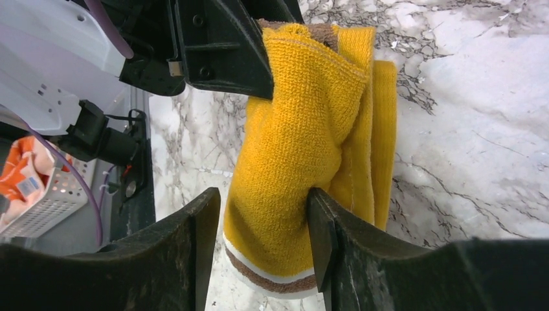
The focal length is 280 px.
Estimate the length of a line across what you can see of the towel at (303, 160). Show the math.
True size ≈ 7.8 cm
Endpoints: (240, 154), (392, 169)
Size in the image = √((392 − 240)² + (169 − 154)²) = 153 px
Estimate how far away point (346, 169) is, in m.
0.134
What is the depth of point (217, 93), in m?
0.453
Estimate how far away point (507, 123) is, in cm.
19.9
